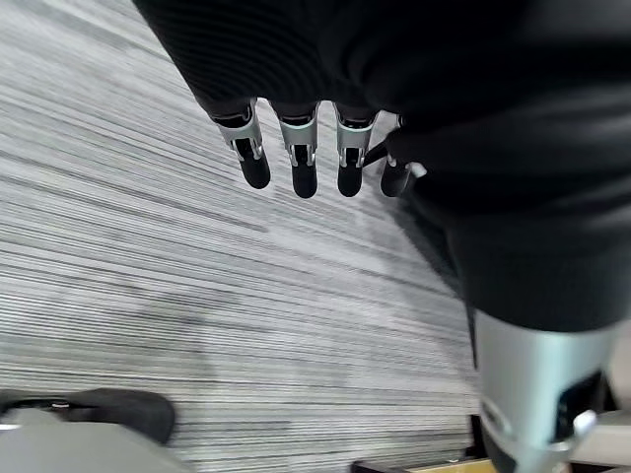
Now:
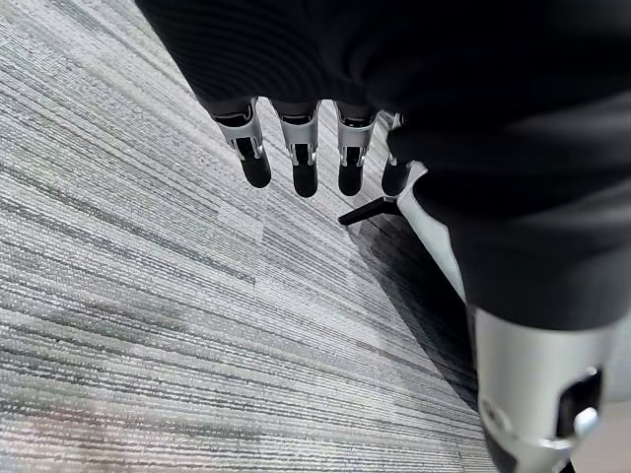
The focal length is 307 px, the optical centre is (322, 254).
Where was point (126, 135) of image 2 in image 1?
[158, 133]
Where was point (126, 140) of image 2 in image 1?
[159, 137]
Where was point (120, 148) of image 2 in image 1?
[159, 146]
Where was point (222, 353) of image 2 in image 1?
[244, 281]
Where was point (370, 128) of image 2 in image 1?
on the gripper
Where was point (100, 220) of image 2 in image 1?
[154, 202]
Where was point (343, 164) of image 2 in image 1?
on the gripper
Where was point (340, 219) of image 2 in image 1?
hidden
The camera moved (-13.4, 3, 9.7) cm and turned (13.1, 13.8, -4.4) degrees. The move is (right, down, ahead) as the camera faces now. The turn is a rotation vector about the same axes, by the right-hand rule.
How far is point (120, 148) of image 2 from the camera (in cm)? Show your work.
Same point in image 1: (159, 146)
Lens distortion: small
Without the rotation = (159, 146) rotated by (-13.1, -13.8, 4.4) degrees = (71, 193)
Disparity in x = 71 − 120 = -49 px
Pixels from centre = 71 − 322 = -251 px
Depth = (focal length × move right − pixels from centre × move ahead) ÷ disparity = (307 × (-13.4) − (-251) × 9.7) ÷ (-49) = (-4113.8 − (-2434.7)) ÷ (-49) = -1679.1 ÷ (-49) = 34.3 cm
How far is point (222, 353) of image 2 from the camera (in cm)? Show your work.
Same point in image 1: (244, 281)
Lens distortion: small
Without the rotation = (244, 281) rotated by (-13.1, -13.8, 4.4) degrees = (147, 351)
Disparity in x = 147 − 222 = -75 px
Pixels from centre = 147 − 322 = -175 px
Depth = (focal length × move right − pixels from centre × move ahead) ÷ disparity = (307 × (-13.4) − (-175) × 9.7) ÷ (-75) = (-4113.8 − (-1697.5)) ÷ (-75) = -2416.3 ÷ (-75) = 32.2 cm
